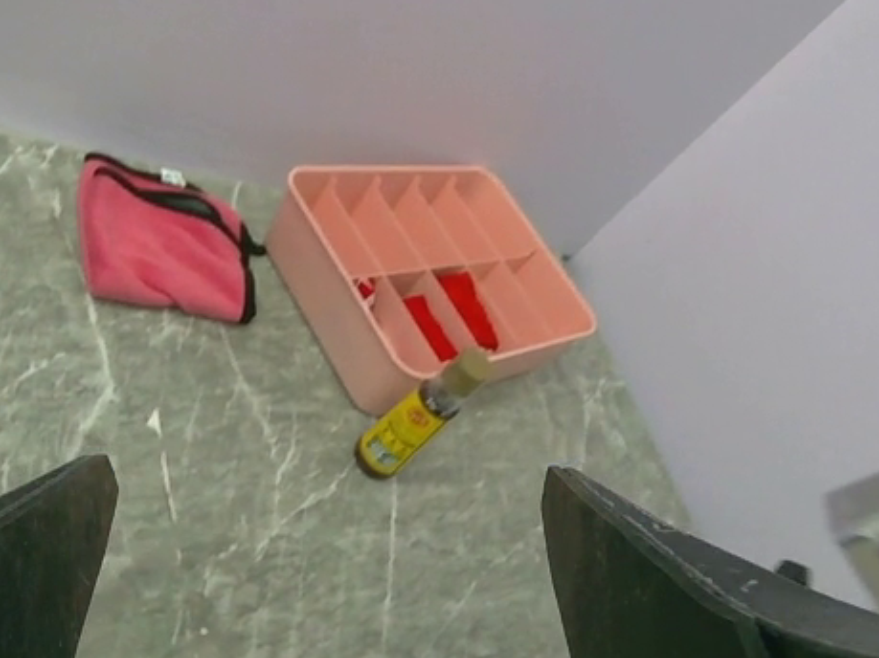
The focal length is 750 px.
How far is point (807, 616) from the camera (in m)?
0.076
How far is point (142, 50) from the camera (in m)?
0.629
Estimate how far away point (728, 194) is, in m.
0.860
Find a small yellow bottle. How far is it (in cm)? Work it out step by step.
Pixel: (412, 423)
Endpoints: (408, 395), (440, 428)
Span in the image = sqrt((440 - 408)^2 + (428 - 395)^2) = 46 px
Actual span ≈ 3.6 cm
Depth = focal length * actual span / span in the image = 750 * 3.6 / 46 = 58.7 cm
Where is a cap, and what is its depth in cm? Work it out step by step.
Pixel: (468, 372)
Endpoints: (449, 391), (485, 354)
Span in the image = sqrt((485 - 449)^2 + (391 - 354)^2) = 52 px
Actual span ≈ 3.8 cm
Depth = focal length * actual span / span in the image = 750 * 3.8 / 52 = 54.8 cm
